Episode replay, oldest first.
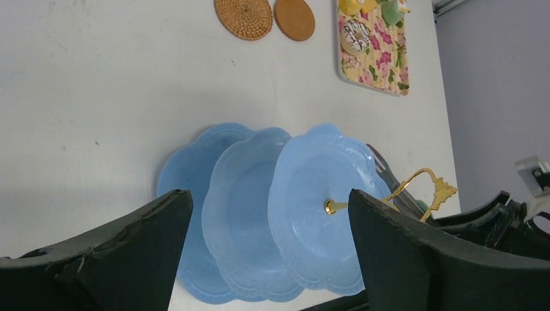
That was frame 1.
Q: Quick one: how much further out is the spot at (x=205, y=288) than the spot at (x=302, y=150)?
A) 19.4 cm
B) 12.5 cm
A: B) 12.5 cm
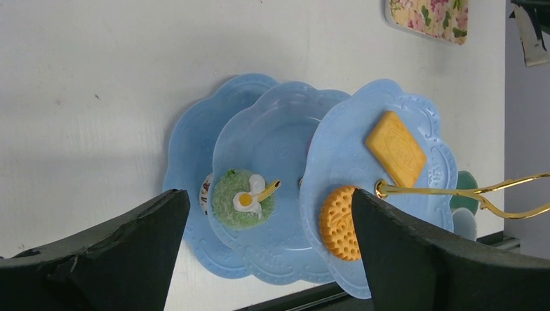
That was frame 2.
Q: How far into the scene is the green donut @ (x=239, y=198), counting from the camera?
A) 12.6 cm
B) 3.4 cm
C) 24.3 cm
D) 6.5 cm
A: C) 24.3 cm
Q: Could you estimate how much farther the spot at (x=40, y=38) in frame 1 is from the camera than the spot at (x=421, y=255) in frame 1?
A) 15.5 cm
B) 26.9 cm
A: B) 26.9 cm
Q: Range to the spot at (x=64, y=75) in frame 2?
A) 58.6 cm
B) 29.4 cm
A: B) 29.4 cm
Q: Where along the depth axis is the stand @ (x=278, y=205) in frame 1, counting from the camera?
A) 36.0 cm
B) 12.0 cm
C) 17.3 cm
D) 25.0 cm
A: D) 25.0 cm
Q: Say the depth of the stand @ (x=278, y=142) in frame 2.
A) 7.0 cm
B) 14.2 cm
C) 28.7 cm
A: C) 28.7 cm
